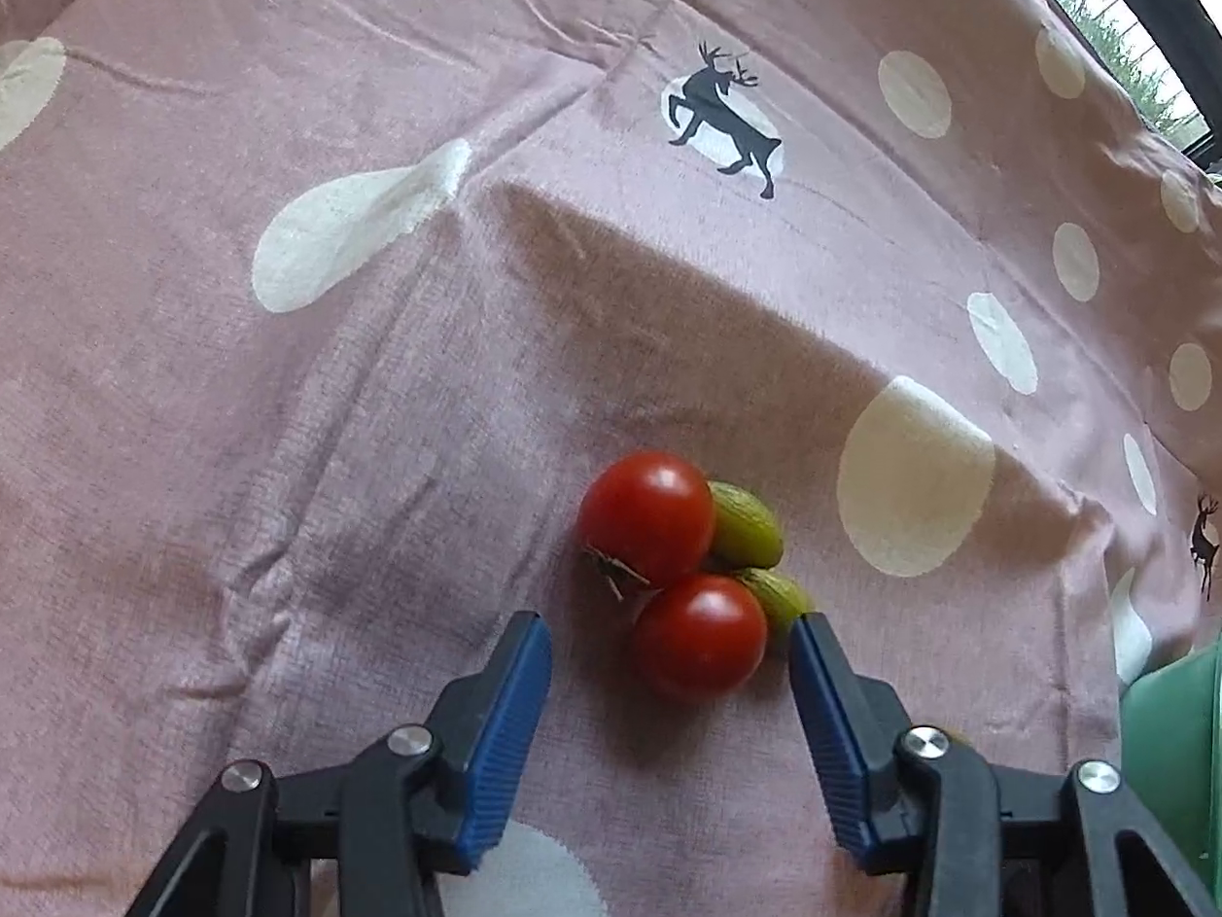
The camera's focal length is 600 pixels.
[request] Hey, can you tell me if the red cherry tomato at (702,633) is wider than 70 millimetres?
Options: No | Yes
[reply] No
[request] How far should the yellow-green fruit at (750,537) move left/right, up/down and forward/back, in the camera's frame, to reach where the red cherry tomato at (702,633) is?
[reply] 13 millimetres left, 18 millimetres down and 26 millimetres back.
